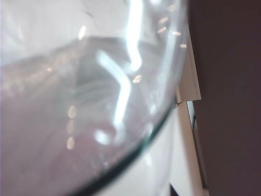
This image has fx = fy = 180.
- Tell me how far into the scene the spot at (168, 168) sits, measured from the camera.
A: 7.3 in
B: 15.5 in
- B
- need distance the spot at (219, 19) to the spot at (214, 45)
A: 1.0 in
B: 2.4 in
C: 1.6 in
D: 3.8 in
- B
- From the camera, how far is the spot at (191, 72)?
A: 13.1 in
B: 8.7 in
C: 29.4 in
D: 19.6 in
- D
- Estimate the distance between the camera and the spot at (214, 45).
A: 11.4 in
B: 18.8 in
- B
- distance the spot at (168, 168) and the spot at (191, 72)
A: 10.1 in
B: 18.7 in
- A
- How far does the camera sit from the spot at (228, 71)?
A: 18.4 in
B: 40.2 in
- A
- Camera distance of the spot at (205, 82)?
A: 180.0 in
B: 86.4 in
C: 19.9 in
D: 41.4 in
- C
- Along the viewing direction, how far away is the spot at (224, 155)?
A: 12.9 in
B: 20.4 in
- B
